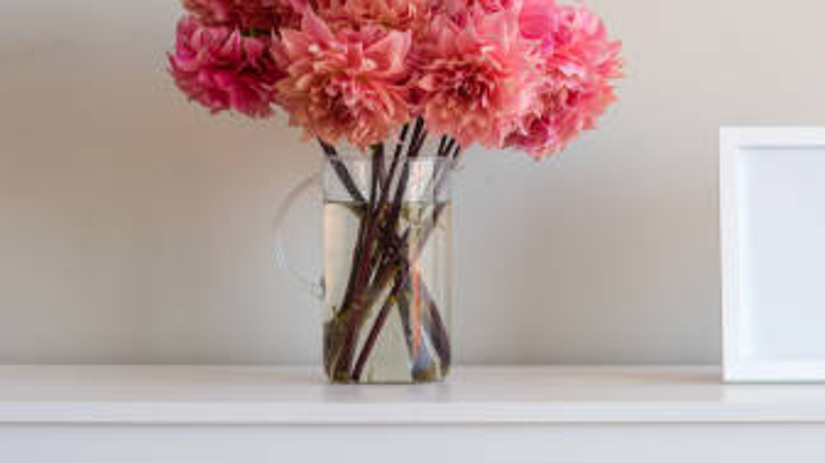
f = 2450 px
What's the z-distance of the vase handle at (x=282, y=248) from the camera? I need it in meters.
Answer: about 2.209 m
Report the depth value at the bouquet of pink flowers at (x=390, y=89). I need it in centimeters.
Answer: about 195.4 cm
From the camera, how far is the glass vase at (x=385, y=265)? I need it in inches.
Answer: about 81.1 in
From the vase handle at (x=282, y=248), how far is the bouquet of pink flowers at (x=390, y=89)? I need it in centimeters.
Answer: about 32.1 cm
